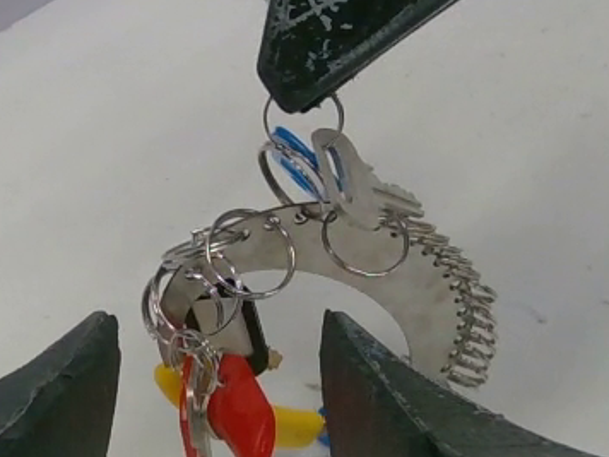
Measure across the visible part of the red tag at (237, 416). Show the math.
Actual size ≈ 1.7 cm
Edge pixels: (213, 429), (268, 401)
Size in the image = √((268 - 213)² + (429 - 401)²) = 62 px
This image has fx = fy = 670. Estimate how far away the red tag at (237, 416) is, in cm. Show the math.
Depth = focal length · actual size / size in the image = 670 · 1.7 / 62 = 18.4 cm
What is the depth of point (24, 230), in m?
0.405
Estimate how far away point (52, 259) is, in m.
0.382
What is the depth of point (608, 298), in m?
0.285
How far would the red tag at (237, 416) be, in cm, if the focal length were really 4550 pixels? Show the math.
Depth = focal length · actual size / size in the image = 4550 · 1.7 / 62 = 124.8 cm
